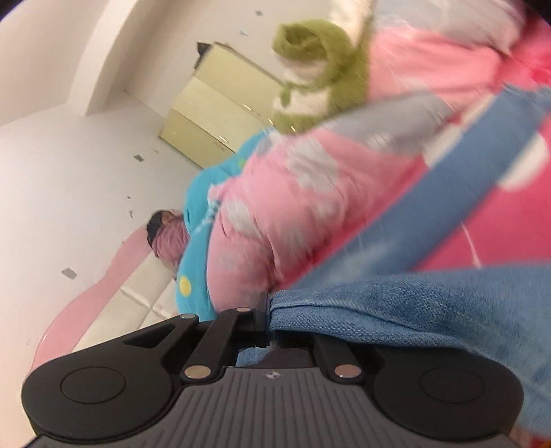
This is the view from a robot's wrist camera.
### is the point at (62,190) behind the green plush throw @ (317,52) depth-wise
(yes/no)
Yes.

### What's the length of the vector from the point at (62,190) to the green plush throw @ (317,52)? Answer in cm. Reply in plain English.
The distance of the point at (62,190) from the green plush throw @ (317,52) is about 167.8 cm.

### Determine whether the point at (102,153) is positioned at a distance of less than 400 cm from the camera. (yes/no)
Yes.

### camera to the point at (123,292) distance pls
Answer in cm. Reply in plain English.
Measured from the camera, the point at (123,292) is 108.6 cm away.

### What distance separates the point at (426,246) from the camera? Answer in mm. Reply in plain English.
In this image, the depth of the point at (426,246) is roughly 269 mm.

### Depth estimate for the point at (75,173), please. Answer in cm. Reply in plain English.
Looking through the camera, the point at (75,173) is about 136.3 cm away.

